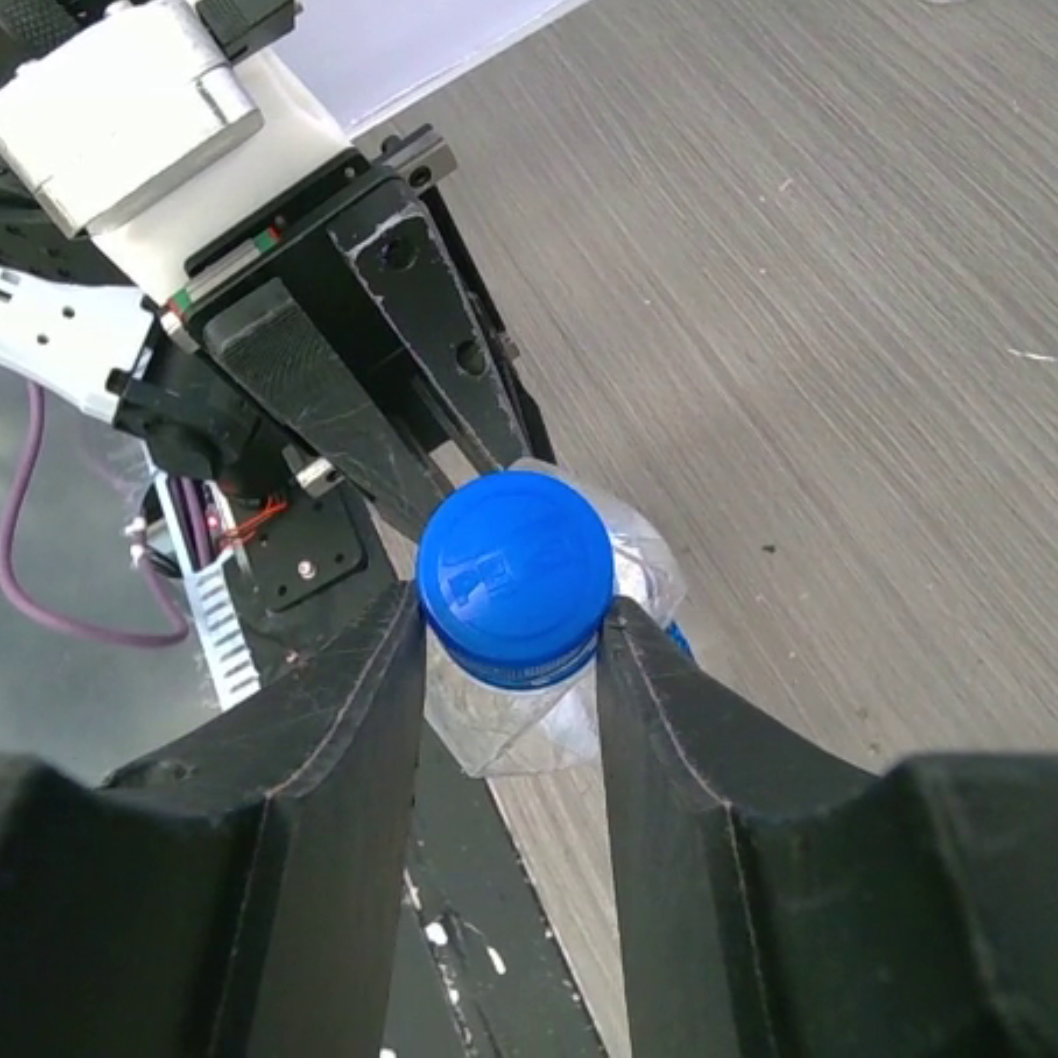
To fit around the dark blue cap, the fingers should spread 3 centimeters.
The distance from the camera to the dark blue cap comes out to 13 centimeters.
